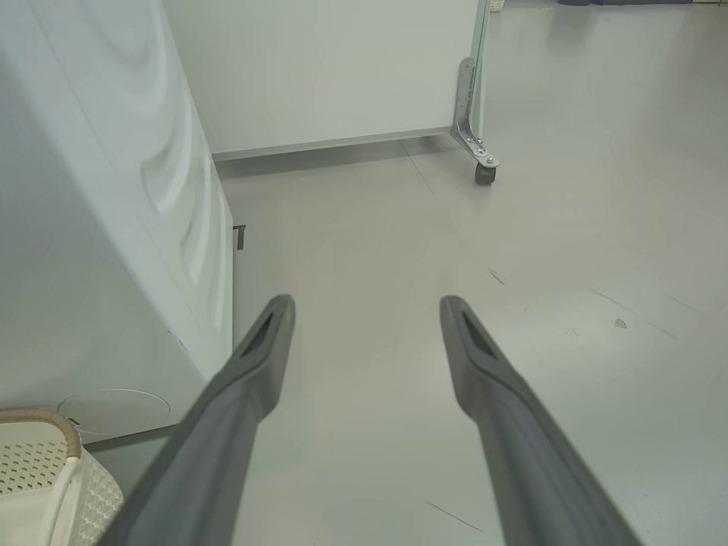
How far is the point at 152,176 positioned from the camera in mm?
355

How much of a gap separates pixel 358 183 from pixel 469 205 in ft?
0.84

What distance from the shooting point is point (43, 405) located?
13.58 inches

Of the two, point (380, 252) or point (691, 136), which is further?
point (691, 136)

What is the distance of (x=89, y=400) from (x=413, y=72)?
32.29 inches

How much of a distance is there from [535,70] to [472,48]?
817mm

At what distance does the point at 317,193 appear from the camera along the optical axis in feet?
2.80

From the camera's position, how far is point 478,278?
26.11 inches

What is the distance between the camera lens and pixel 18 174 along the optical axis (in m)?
0.21

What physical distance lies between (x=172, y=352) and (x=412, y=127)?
0.77 metres

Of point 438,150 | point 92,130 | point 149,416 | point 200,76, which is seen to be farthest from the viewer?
point 438,150

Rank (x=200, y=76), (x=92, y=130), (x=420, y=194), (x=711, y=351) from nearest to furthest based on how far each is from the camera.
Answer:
(x=92, y=130) < (x=711, y=351) < (x=200, y=76) < (x=420, y=194)

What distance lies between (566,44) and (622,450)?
186.3 cm

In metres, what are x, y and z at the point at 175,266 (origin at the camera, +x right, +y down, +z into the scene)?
(-0.187, -0.007, 0.364)

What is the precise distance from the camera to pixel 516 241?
0.74m

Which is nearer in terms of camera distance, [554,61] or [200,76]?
[200,76]

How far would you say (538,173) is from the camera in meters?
0.92

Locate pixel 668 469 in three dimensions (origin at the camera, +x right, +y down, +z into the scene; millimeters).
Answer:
(363, 233, 426)

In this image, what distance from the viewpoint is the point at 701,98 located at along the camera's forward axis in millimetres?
1269

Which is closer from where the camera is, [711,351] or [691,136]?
[711,351]

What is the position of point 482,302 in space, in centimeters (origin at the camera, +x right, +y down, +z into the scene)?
(19.5, 4.9, 62.2)

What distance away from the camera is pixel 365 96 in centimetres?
83.4

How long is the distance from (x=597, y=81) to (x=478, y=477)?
1.48 metres
